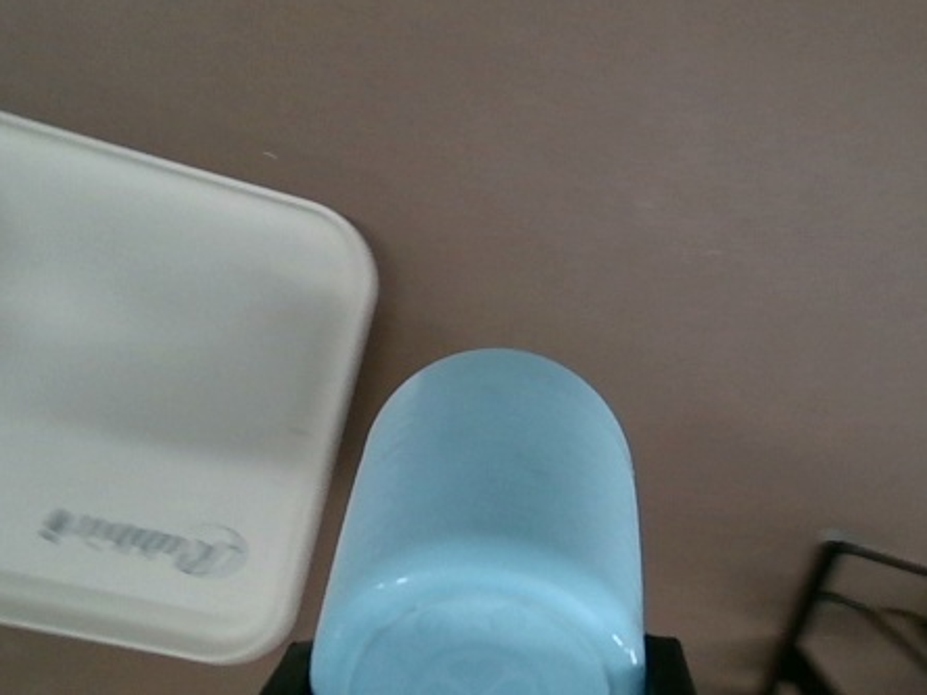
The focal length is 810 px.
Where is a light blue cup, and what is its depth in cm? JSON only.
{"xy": [481, 668], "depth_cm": 13.2}
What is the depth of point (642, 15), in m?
0.35
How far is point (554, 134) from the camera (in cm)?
35.3
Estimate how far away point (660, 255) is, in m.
0.37
